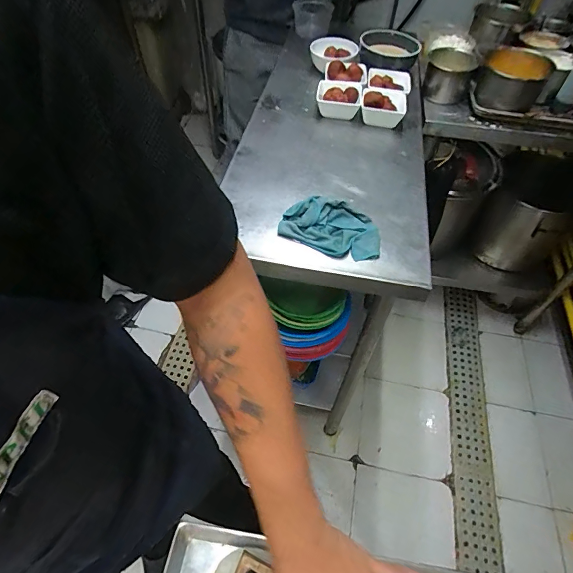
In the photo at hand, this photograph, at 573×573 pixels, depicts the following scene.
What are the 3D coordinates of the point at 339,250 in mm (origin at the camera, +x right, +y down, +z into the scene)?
(86, -58, 631)

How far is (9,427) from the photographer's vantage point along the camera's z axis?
218 millimetres

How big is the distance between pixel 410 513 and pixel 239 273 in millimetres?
1168

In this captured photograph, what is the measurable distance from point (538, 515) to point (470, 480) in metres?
0.20

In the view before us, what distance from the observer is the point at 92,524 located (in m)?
0.42

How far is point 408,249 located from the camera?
64.6 cm

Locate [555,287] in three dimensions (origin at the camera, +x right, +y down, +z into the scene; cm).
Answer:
(101.0, 0.5, 146.3)

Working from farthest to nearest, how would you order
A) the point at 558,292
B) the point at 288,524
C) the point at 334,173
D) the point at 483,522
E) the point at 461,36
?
the point at 558,292 → the point at 483,522 → the point at 461,36 → the point at 334,173 → the point at 288,524

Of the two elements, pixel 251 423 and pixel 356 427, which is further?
pixel 356 427

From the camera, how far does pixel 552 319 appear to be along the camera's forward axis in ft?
4.90

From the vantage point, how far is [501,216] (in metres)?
1.35

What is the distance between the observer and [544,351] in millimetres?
1507

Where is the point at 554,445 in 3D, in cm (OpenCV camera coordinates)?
(89.1, 52.9, 129.6)

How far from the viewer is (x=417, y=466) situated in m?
1.26

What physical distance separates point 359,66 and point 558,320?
1205mm

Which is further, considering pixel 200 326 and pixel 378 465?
pixel 378 465

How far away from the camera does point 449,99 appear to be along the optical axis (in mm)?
1023

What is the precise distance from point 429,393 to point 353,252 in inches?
39.24

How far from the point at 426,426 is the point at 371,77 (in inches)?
43.43

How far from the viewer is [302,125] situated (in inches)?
33.81

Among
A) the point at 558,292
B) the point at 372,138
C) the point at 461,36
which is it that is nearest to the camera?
the point at 372,138

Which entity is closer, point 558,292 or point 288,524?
point 288,524

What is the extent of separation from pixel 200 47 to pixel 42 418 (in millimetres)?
2008
